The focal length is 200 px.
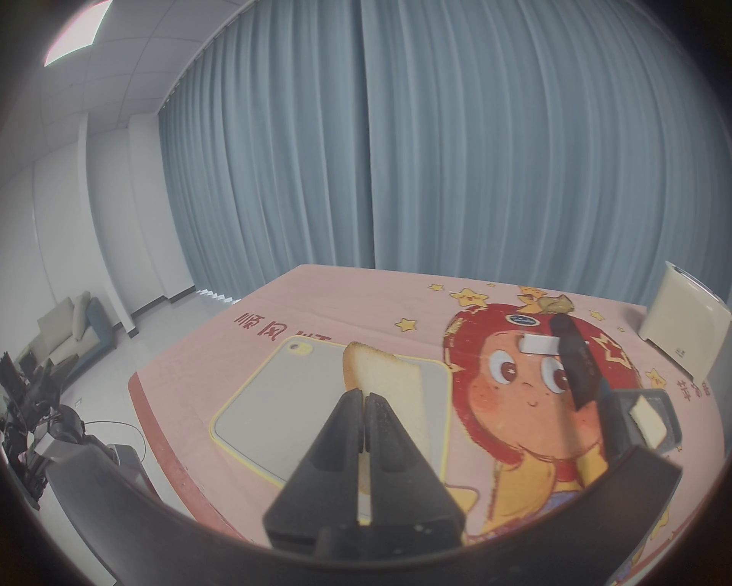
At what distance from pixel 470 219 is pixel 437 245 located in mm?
208

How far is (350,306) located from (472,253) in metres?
0.753

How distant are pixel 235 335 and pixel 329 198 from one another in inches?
35.74

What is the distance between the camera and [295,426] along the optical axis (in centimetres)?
18.1

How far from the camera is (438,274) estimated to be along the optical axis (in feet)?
3.344

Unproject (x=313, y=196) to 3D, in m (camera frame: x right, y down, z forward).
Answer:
(-0.310, -0.578, 1.086)

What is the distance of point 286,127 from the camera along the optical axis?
37.01 inches

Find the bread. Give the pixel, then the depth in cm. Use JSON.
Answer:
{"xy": [389, 375], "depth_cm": 11.0}

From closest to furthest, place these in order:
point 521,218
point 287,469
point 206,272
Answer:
point 287,469, point 521,218, point 206,272

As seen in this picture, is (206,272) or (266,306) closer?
(266,306)

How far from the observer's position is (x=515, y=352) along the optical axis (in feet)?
0.793

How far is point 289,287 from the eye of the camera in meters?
0.504

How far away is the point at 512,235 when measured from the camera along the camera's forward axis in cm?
75.0

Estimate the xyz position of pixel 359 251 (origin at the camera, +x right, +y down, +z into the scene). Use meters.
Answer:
(-0.038, -0.230, 1.082)

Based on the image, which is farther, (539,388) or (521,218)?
(521,218)

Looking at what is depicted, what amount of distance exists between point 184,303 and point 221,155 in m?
2.202

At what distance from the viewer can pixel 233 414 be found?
0.619 ft

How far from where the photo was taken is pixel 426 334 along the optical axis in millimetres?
303
